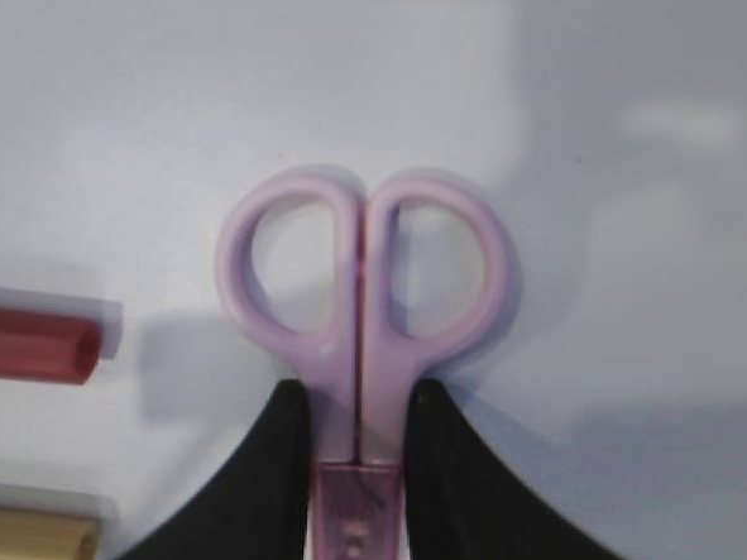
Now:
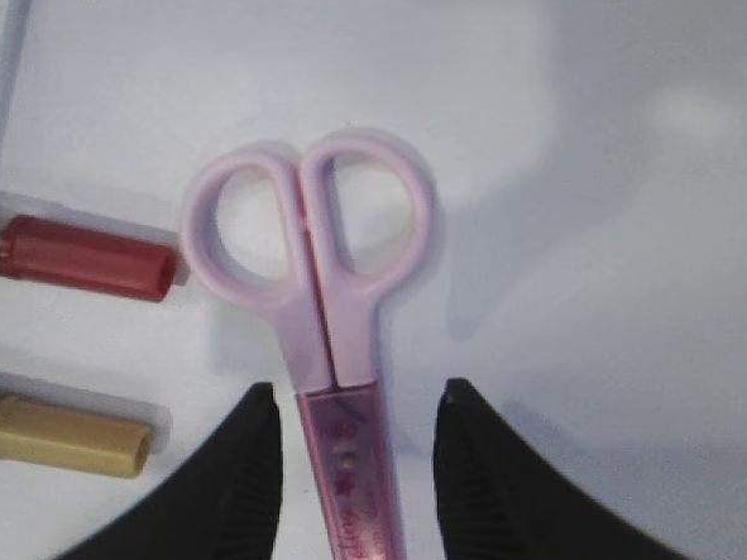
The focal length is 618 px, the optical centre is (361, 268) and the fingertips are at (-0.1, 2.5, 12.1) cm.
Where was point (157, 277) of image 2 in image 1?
[74, 357]
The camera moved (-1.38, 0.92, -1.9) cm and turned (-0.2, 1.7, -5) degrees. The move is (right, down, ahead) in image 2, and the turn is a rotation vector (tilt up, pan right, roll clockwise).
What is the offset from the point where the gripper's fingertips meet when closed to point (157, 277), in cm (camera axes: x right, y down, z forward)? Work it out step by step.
Match in image 1: (74, 357)
Lens distortion: small
Without the rotation = (74, 357) rotated by (0.2, -1.7, 5) degrees = (45, 330)
Shift in x = 45 - 157 = -112 px
Pixels from centre = 45 - 361 = -316 px
Depth = (focal length · move right - pixels from centre · move ahead) / shift = (618 · (-1.38) - (-316) · (-1.9)) / (-112) = (-852.84 - 600.4) / (-112) = -1453.24 / (-112) = 13.0 cm
Right of the camera = (x - centre x) · depth / focal length = (157 - 361) · 13.0 / 618 = -4.3 cm
Down from the camera = (y - centre y) · depth / focal length = (277 - 268) · 13.0 / 618 = 0.2 cm
Offset = (right, down, depth) - fingertips = (-4.3, 0.2, 13.0) - (-0.1, 2.5, 12.1) = (-4.2, -2.3, 0.9) cm
Between the fingers? no
